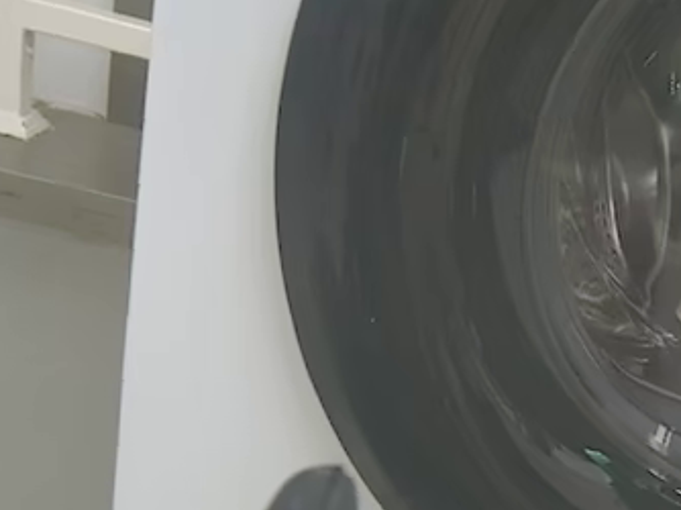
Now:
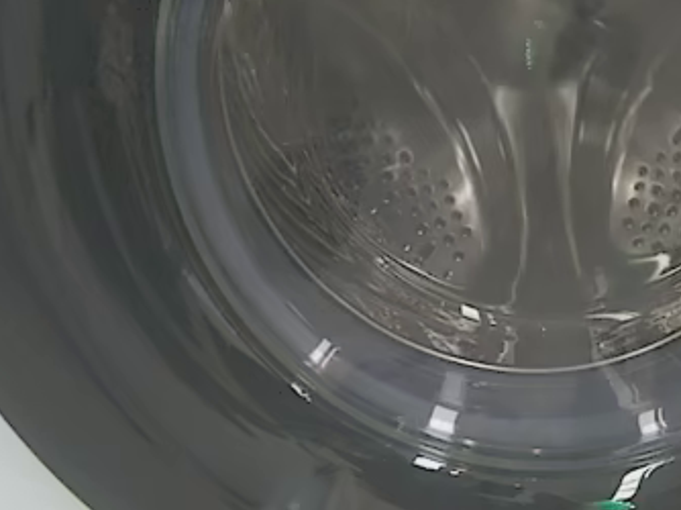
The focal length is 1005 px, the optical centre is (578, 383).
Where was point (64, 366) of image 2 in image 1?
[398, 381]
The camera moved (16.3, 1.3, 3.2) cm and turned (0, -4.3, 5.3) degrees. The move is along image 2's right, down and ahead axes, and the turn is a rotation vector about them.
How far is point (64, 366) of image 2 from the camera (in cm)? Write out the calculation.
Same point in image 1: (398, 381)
Lens distortion: small
Without the rotation = (398, 381) rotated by (0, 4.3, -5.3) degrees = (475, 394)
Parallax in x = 475 − 64 = 411 px
Pixels from centre = 475 − 578 = -103 px
Depth = (focal length × move right − pixels from centre × move ahead) ÷ parallax = (1005 × 16.3 − (-103) × 3.2) ÷ 411 = (16381.5 − (-329.6)) ÷ 411 = 16711.1 ÷ 411 = 40.7 cm
